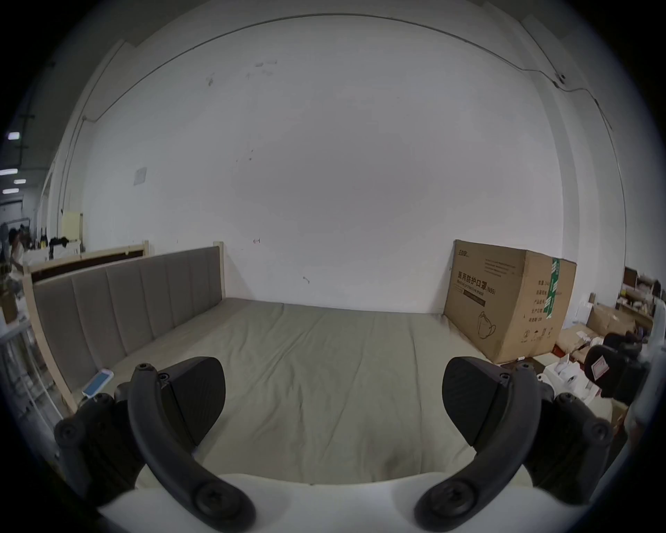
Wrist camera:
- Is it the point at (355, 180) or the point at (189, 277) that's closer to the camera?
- The point at (189, 277) is closer.
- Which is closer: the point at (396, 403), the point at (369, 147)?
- the point at (396, 403)
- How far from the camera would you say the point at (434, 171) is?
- Maybe 1.037 m.
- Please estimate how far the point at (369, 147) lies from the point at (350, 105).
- approx 0.339 m
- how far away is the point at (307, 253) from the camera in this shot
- Its depth is about 1.180 m.
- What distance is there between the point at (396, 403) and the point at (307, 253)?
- ~0.924 m
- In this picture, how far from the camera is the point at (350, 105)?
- Close to 0.992 m.
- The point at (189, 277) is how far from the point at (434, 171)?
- Close to 1.543 m.
